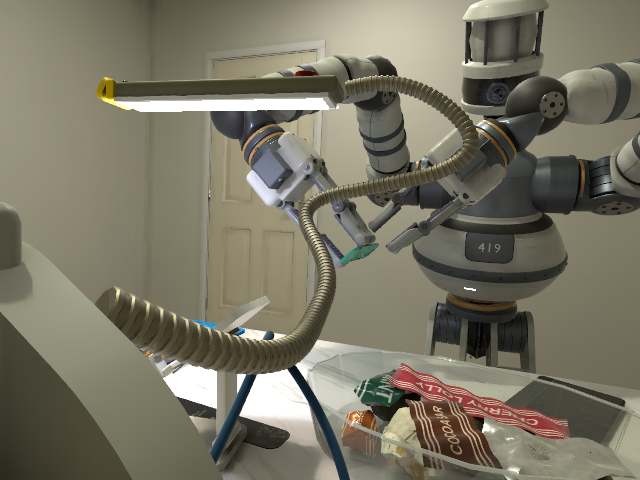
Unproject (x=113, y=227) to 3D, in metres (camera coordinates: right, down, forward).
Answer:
(-1.445, -0.087, 2.798)

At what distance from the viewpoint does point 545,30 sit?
7.031 ft

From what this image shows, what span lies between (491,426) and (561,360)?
2281 mm

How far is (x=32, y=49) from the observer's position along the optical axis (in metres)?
2.21

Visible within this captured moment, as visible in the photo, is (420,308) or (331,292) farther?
(420,308)

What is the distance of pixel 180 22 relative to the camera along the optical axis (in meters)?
2.91

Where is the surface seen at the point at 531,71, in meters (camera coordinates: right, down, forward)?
(0.391, -0.311, 0.739)

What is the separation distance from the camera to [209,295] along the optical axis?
9.658 ft

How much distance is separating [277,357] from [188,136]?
307.8cm

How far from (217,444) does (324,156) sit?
100.48 inches

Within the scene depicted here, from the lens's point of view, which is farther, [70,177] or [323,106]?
[70,177]

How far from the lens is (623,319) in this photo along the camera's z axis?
2.09m

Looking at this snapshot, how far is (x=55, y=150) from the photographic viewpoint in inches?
93.24

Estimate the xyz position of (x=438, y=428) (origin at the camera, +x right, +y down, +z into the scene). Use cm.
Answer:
(8.6, 13.6, 28.9)

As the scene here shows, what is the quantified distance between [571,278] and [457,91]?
3.979 ft

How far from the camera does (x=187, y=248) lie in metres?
2.99

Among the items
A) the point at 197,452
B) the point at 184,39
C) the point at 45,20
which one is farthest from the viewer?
the point at 184,39

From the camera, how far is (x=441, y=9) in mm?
2313

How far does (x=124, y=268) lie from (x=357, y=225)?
287.2cm

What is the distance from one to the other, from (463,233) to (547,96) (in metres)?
0.42

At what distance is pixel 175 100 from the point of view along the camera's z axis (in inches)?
11.35

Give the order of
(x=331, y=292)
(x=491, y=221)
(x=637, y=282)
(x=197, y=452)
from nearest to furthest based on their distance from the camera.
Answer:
(x=197, y=452)
(x=331, y=292)
(x=491, y=221)
(x=637, y=282)

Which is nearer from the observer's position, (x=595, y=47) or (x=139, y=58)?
(x=595, y=47)
